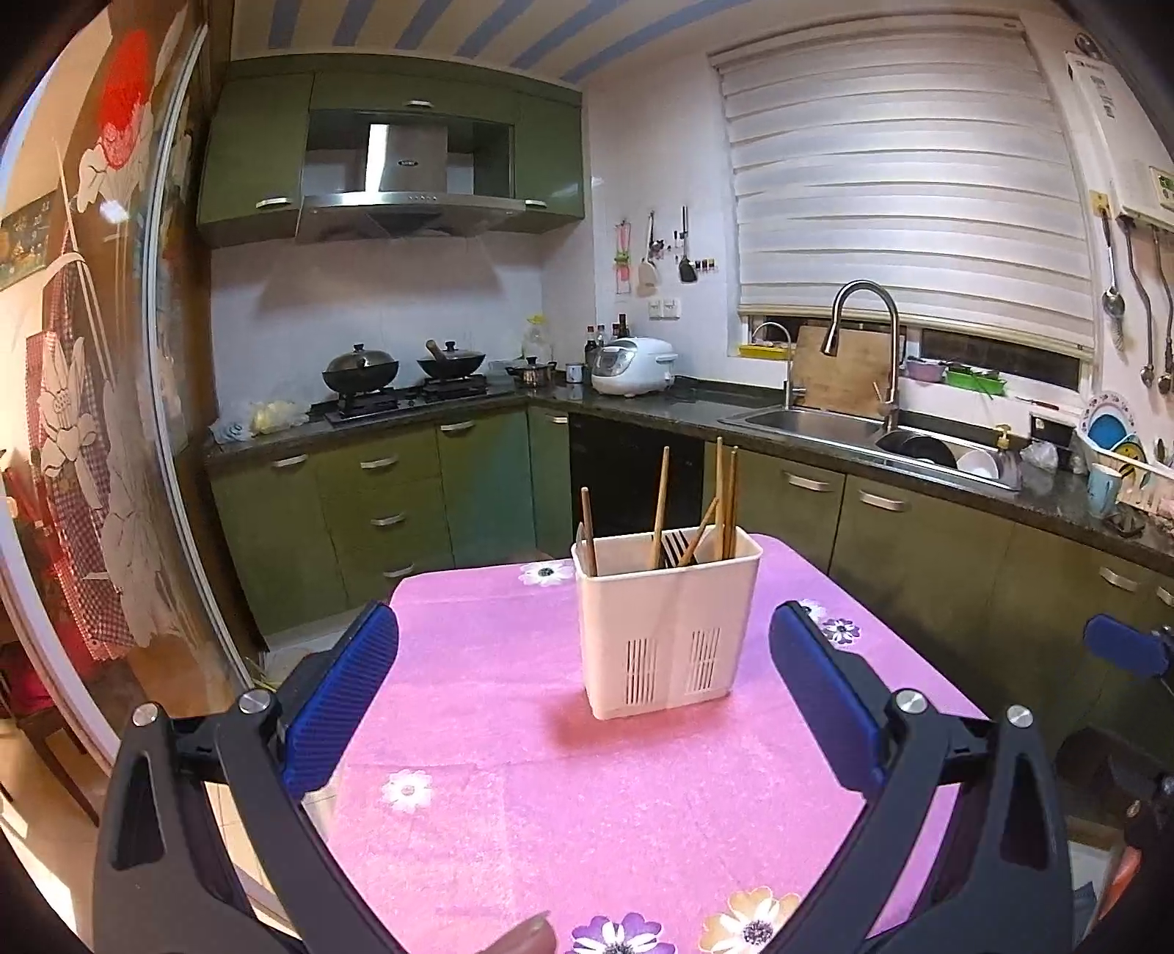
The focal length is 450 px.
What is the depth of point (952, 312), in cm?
98.6
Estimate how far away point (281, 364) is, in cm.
160.4
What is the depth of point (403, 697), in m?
0.385
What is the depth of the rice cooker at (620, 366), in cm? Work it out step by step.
Actual span ≈ 32.0 cm
Opposite edges: (590, 364), (675, 370)
Span in pixels = √((675 − 590)² + (370 − 364)²) = 85 px
Depth = focal length × actual span ÷ span in pixels = 450 × 32.0 ÷ 85 = 169.4 cm
